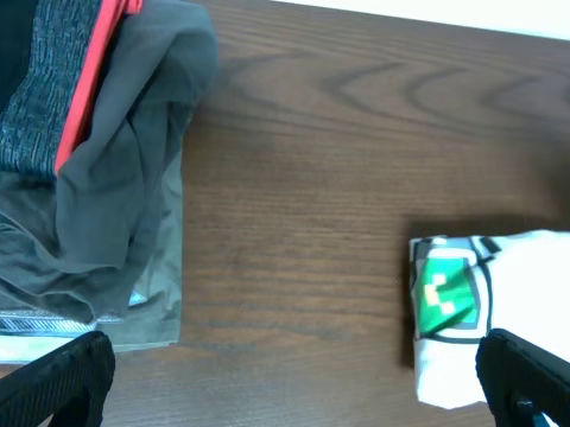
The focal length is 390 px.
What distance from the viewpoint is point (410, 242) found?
37.5 cm

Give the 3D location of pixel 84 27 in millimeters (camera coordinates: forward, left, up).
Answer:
(254, 130, 121)

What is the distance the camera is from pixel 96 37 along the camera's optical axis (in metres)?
0.254

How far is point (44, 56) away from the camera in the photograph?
250mm

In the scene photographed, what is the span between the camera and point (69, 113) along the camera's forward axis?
24.1cm

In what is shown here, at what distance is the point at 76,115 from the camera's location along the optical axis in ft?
0.794

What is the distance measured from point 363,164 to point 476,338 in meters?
0.188

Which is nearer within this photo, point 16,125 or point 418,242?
point 16,125

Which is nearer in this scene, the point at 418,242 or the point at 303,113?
the point at 418,242

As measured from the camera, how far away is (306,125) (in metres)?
0.384

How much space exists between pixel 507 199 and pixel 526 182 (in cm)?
4.0

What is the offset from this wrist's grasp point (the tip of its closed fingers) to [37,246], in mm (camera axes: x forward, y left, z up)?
(114, 135, 16)

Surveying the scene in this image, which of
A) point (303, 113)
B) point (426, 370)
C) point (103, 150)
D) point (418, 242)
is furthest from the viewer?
point (303, 113)

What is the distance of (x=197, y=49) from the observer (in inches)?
11.19

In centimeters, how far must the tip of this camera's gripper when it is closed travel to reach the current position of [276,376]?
24.0

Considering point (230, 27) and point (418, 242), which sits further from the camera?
point (230, 27)

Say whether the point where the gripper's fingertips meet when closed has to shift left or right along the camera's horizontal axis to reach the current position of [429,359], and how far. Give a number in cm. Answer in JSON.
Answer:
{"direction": "right", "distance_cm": 11.3}

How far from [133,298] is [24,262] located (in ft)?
0.249

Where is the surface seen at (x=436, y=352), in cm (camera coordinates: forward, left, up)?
(30.2, -12.1, -11.1)

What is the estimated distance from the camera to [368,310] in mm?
347

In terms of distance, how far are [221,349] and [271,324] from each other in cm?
4.5

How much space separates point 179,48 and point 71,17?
0.069 m

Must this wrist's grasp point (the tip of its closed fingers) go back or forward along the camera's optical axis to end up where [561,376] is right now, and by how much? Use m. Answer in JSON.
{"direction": "back", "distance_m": 0.029}

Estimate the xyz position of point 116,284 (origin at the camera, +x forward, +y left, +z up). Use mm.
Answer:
(230, 99, -42)

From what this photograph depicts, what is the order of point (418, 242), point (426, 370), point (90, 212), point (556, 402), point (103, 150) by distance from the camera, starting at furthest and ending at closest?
1. point (418, 242)
2. point (426, 370)
3. point (103, 150)
4. point (90, 212)
5. point (556, 402)

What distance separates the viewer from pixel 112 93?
0.256 metres

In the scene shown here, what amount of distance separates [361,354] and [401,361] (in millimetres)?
40
